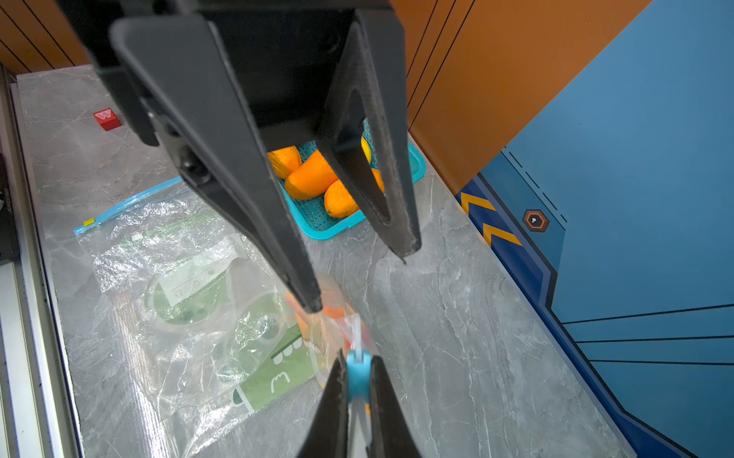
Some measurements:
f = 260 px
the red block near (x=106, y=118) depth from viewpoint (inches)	18.9
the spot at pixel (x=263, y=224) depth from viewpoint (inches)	2.8
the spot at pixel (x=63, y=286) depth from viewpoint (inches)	15.1
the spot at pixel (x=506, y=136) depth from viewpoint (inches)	18.4
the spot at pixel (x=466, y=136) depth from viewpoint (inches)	21.3
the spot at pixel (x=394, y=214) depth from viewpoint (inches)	3.8
